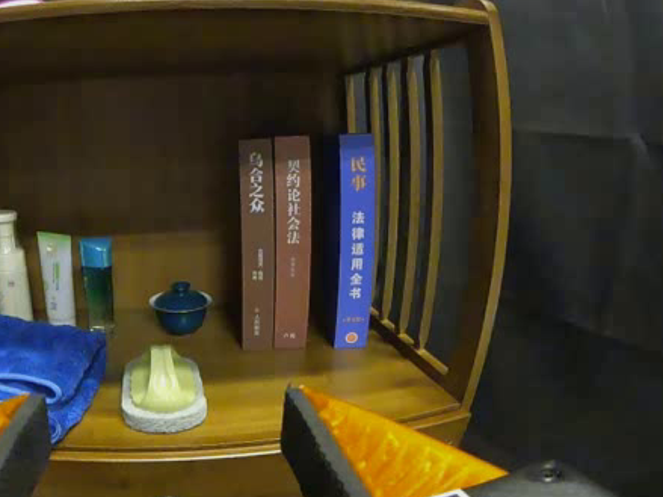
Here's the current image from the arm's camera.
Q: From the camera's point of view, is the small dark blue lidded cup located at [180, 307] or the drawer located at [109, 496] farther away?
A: The small dark blue lidded cup is the farther one.
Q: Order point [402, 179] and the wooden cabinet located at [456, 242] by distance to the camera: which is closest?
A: It's point [402, 179].
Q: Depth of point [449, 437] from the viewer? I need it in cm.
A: 42.8 cm, roughly.
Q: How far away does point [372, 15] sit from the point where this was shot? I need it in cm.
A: 34.0 cm or so.
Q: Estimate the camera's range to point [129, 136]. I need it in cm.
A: It's roughly 59.7 cm from the lens.
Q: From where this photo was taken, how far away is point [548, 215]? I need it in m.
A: Its depth is about 0.905 m.
